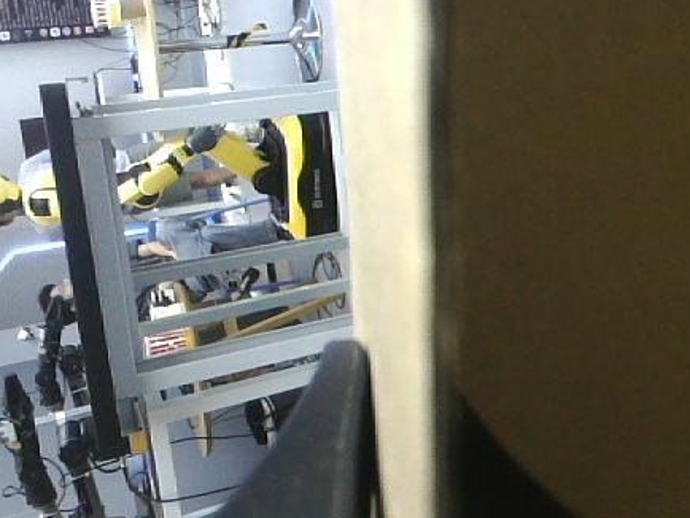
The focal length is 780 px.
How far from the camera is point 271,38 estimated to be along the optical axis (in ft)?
10.289

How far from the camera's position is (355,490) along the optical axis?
0.082 metres

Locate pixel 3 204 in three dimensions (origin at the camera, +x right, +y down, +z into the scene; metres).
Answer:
(-0.994, -0.164, 2.346)

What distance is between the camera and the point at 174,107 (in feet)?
4.856

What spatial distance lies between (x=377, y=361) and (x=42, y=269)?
178.06 inches

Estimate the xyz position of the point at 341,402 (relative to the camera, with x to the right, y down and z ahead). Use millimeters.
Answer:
(0, 17, 98)

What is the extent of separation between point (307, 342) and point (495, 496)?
165.6cm

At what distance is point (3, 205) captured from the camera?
2.347 meters

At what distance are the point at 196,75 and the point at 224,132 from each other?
3.262 ft

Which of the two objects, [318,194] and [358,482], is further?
[318,194]

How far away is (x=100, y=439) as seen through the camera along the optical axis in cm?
151.6

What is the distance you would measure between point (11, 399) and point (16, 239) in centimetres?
285.9

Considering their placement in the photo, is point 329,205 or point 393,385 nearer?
point 393,385

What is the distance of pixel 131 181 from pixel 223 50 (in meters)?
1.132

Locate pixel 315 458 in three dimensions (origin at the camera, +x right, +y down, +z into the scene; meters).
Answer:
(-0.003, 0.021, 0.086)

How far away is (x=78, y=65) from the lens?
410.3 centimetres

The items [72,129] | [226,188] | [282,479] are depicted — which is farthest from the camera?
[226,188]

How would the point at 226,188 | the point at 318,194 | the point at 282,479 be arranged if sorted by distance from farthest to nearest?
the point at 226,188
the point at 318,194
the point at 282,479

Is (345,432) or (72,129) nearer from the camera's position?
(345,432)

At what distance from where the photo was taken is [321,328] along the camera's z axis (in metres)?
1.755

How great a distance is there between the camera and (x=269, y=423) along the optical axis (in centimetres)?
204.9

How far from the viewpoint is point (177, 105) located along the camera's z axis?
1.497 metres

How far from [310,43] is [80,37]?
181.9 centimetres
